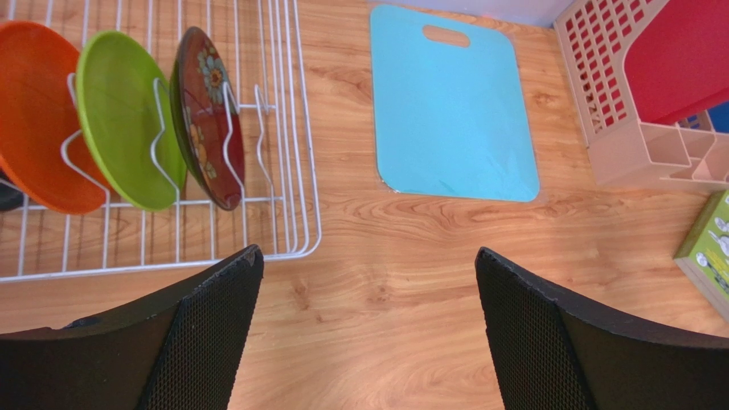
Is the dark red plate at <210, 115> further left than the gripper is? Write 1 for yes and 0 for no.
1
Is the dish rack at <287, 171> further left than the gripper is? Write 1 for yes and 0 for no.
1
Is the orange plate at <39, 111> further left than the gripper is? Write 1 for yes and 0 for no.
1
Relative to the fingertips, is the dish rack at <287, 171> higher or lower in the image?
higher
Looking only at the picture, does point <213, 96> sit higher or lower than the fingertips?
higher
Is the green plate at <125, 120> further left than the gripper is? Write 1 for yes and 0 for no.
1
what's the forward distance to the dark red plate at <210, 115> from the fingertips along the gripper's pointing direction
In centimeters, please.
18.1
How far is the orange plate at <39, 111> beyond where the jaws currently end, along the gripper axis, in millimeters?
145
